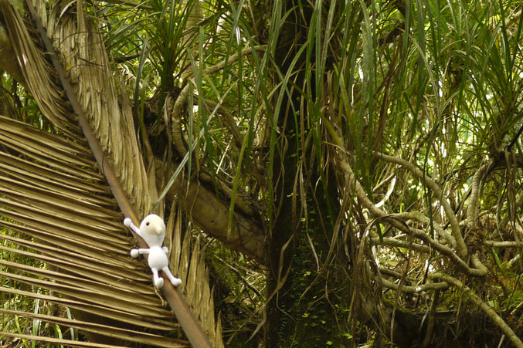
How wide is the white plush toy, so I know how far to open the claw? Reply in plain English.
Around 10 centimetres, I'd say.
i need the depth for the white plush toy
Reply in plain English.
Looks like 273 centimetres.
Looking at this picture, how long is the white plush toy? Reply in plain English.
Looks like 23 centimetres.
